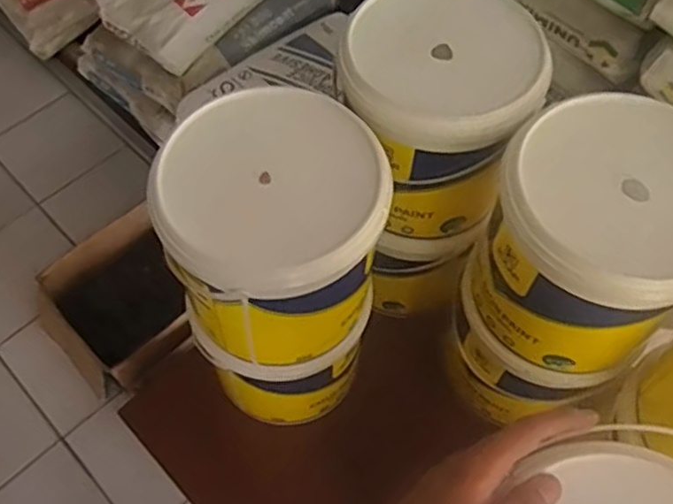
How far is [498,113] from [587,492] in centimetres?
29.6

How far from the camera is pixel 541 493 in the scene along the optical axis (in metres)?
0.394

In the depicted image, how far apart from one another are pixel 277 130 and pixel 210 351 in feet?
0.744

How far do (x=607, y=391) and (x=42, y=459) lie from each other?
3.953ft

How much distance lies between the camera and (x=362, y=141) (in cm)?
51.8

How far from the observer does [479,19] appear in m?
0.603

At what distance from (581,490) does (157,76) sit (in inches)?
58.55

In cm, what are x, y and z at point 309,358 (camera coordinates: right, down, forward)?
(-2.5, 9.9, 62.5)

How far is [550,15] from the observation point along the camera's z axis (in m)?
1.298

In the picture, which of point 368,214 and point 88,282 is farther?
point 88,282

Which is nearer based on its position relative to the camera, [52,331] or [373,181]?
[373,181]

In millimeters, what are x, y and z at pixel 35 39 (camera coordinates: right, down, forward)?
(-827, -586, 1820)

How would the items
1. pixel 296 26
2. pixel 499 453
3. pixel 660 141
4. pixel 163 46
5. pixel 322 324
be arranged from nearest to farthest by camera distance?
pixel 499 453 → pixel 660 141 → pixel 322 324 → pixel 163 46 → pixel 296 26

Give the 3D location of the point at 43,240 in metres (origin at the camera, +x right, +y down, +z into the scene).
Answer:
(-0.830, -0.034, 1.890)

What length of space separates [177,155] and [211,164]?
2.6 cm

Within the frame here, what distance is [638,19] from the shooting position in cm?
118.7

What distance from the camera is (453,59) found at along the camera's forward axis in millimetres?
591

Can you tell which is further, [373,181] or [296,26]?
[296,26]

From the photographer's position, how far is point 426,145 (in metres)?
0.566

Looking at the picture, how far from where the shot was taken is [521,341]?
2.012 feet

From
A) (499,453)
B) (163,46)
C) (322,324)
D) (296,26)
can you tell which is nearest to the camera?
(499,453)

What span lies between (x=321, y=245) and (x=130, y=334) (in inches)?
48.93

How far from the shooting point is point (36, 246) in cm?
187.4
